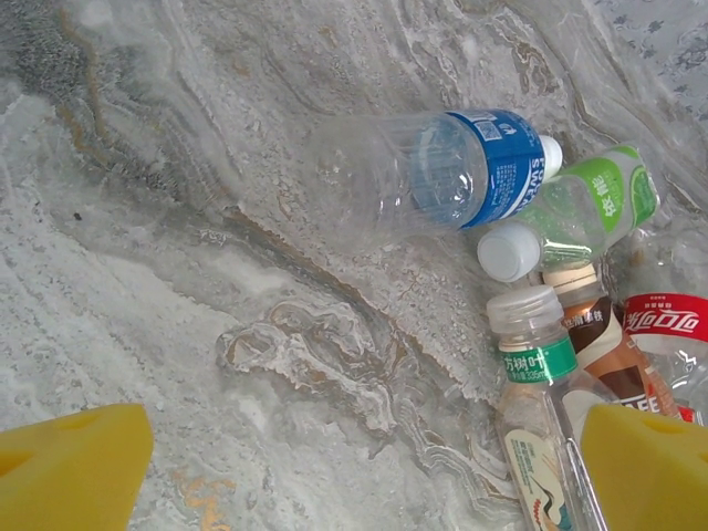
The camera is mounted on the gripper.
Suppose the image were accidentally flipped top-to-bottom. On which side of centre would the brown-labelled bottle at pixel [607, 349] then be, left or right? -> right
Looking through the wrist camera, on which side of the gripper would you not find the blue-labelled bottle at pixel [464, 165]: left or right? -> left
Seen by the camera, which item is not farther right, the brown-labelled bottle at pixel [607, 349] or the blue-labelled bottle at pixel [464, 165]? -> the blue-labelled bottle
